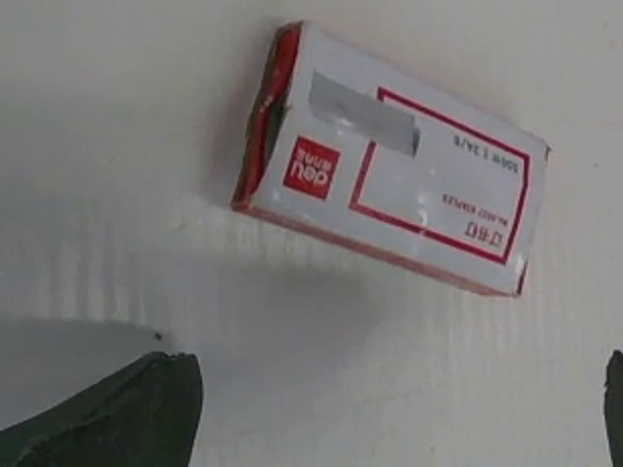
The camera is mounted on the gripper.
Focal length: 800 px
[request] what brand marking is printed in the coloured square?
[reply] deli
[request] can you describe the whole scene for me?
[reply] a small red and white staples box with a strip of grey tape on it lies on a pale, slightly shiny surface. its printing looks upside down from this view. two dark gripper fingertips show at the lower left and right edges.
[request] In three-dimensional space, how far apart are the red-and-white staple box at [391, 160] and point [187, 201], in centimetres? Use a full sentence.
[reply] The distance of the red-and-white staple box at [391, 160] from point [187, 201] is about 4.2cm.
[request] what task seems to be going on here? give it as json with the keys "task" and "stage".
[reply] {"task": "possibly picking up the small box", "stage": "gripper open, not holding it yet"}
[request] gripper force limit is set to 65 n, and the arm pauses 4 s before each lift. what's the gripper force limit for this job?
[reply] the gripper force limit is 65 n.
